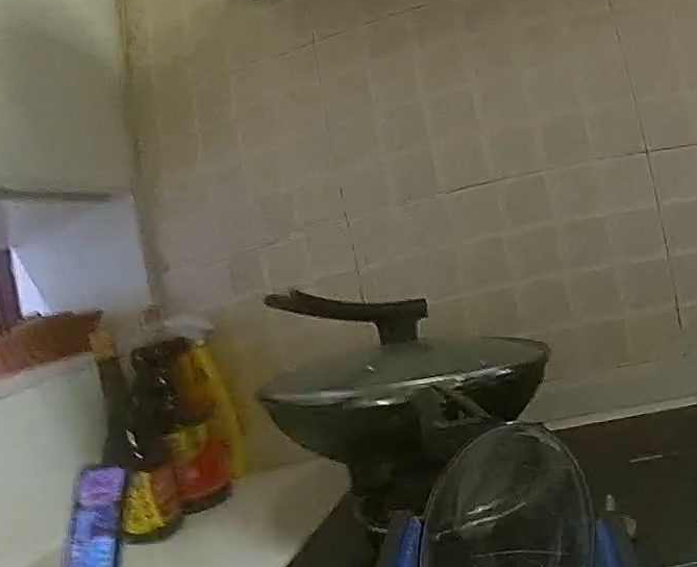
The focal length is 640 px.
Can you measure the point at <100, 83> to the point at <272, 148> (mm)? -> 340 mm
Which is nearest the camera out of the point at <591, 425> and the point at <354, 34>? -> the point at <591, 425>
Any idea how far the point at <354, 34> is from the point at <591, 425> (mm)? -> 682 mm
